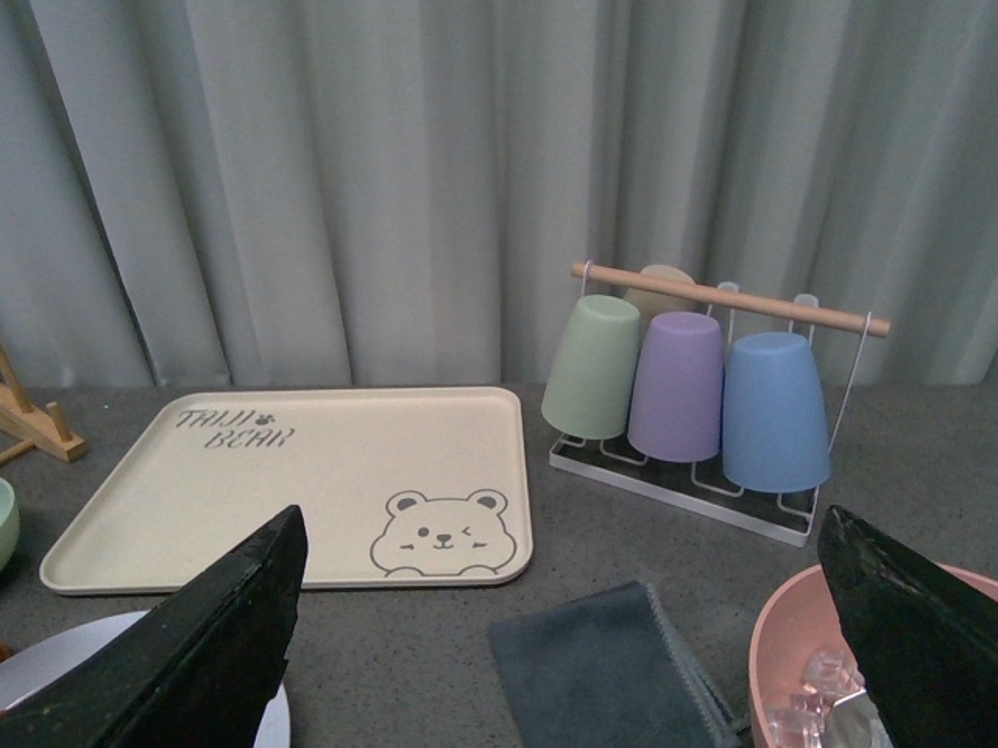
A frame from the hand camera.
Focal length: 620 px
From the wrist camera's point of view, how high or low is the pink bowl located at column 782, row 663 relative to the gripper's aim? 9.5 in down.
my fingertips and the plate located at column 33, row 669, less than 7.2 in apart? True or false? False.
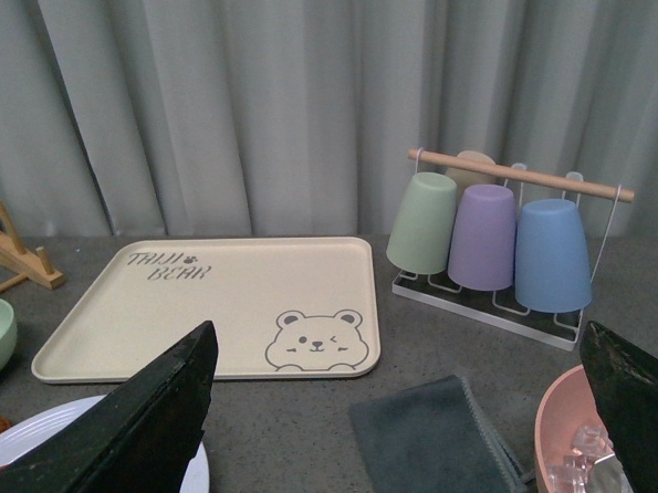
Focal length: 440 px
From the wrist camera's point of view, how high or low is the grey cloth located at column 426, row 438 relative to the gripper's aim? 11.3 in down.
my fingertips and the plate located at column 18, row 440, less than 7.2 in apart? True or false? False.
